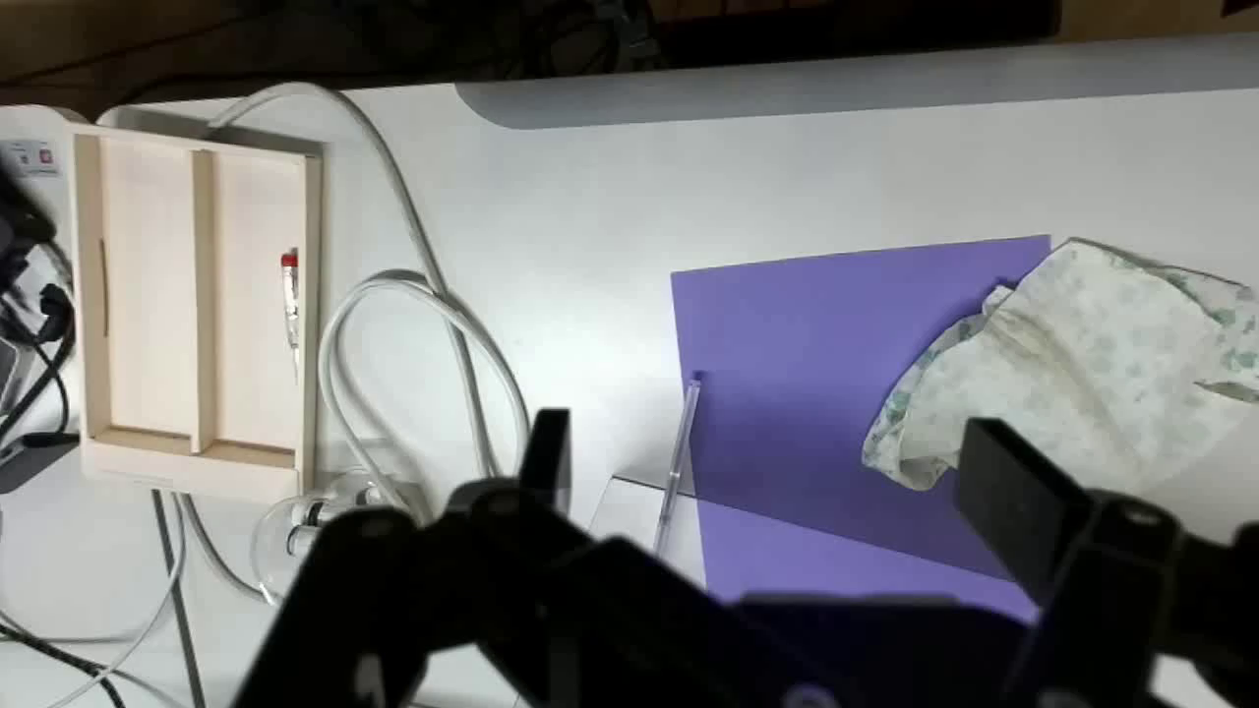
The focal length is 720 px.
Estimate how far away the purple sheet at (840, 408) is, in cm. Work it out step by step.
Physical size ≈ 21.6 cm
Edge pixels: (824, 531), (862, 252)
Apparent size = sqrt((862 - 824)^2 + (531 - 252)^2) = 282 px
Depth = focal length * physical size / apparent size = 720 * 21.6 / 282 = 55.1 cm
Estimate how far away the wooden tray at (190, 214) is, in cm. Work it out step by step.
Physical size ≈ 28.9 cm
Edge pixels: (189, 492), (197, 141)
Apparent size = sqrt((197 - 189)^2 + (492 - 141)^2) = 351 px
Depth = focal length * physical size / apparent size = 720 * 28.9 / 351 = 59.3 cm
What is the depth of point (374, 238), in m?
0.565
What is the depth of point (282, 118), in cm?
55.5
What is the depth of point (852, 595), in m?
0.573
